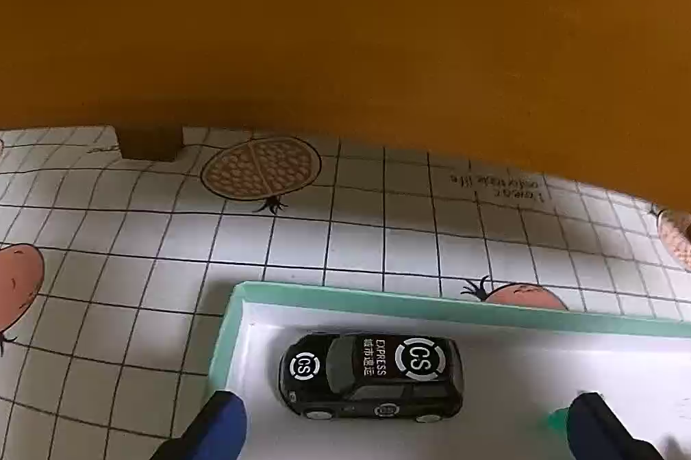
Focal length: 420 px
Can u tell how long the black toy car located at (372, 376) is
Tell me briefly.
Approximately 7 cm.
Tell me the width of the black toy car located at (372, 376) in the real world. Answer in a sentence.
I'd put it at 3 cm.
